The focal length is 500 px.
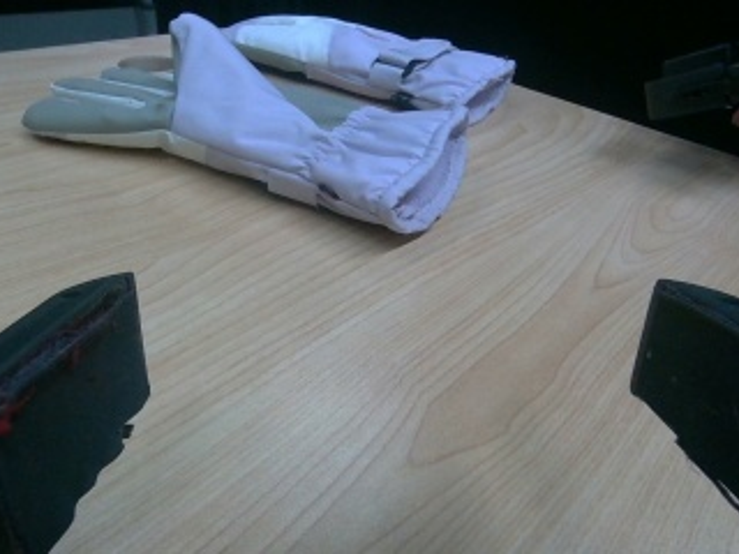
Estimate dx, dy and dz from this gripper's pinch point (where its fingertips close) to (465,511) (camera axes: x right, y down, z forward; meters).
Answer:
(0.021, 0.055, 0.020)

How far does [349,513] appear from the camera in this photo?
0.129m

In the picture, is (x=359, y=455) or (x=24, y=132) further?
(x=24, y=132)

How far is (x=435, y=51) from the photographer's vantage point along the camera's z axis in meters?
0.381

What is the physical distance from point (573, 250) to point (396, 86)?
0.183 metres

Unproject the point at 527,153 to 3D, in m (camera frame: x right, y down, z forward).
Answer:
(0.103, -0.081, 0.334)

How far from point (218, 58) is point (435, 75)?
6.22 inches

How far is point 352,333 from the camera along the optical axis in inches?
7.18

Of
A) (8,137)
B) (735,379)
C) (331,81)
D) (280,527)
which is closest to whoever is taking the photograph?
(735,379)

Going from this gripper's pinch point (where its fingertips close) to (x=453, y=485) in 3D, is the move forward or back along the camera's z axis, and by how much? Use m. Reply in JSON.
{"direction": "forward", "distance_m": 0.026}

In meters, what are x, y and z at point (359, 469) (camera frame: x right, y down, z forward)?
(-0.003, 0.054, 0.139)

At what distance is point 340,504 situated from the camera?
131 mm

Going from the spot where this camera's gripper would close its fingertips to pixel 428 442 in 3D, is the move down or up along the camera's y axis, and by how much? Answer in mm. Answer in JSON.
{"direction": "down", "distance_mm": 42}

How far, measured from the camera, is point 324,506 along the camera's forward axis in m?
0.129

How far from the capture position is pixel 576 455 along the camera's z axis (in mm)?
152

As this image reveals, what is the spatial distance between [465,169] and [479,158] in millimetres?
23

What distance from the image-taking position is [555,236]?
25.4cm

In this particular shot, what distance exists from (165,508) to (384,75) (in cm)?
31.9

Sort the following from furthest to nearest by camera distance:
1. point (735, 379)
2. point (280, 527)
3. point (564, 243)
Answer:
point (564, 243), point (280, 527), point (735, 379)

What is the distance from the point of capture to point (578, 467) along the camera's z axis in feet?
0.489

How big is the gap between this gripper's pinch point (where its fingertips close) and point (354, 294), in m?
0.088

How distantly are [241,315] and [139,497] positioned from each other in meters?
0.073

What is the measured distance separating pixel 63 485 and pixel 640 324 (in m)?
0.206

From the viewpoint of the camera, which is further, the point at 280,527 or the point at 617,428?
the point at 617,428

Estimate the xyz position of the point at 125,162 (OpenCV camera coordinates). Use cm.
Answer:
(-13.4, -6.3, 26.7)

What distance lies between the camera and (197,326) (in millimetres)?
175
